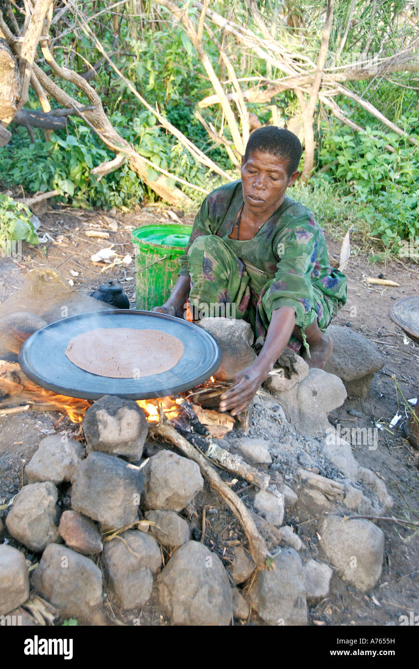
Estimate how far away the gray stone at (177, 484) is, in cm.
178.1
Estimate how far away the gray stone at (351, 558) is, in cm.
189.0
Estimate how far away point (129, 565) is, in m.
1.644
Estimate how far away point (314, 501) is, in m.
2.043
